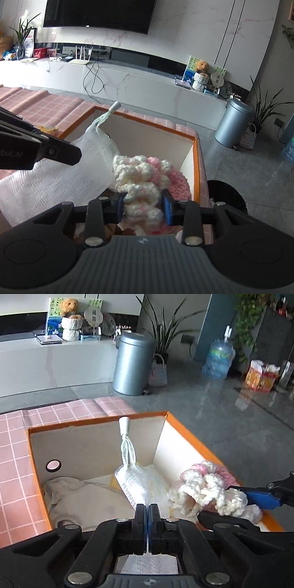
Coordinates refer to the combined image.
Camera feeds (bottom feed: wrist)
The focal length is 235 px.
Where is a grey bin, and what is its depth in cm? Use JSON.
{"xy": [133, 364], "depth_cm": 142.6}
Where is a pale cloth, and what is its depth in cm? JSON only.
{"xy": [86, 499], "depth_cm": 28.6}
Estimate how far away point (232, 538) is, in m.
0.082
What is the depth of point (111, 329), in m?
1.550
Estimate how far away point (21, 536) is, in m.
0.261
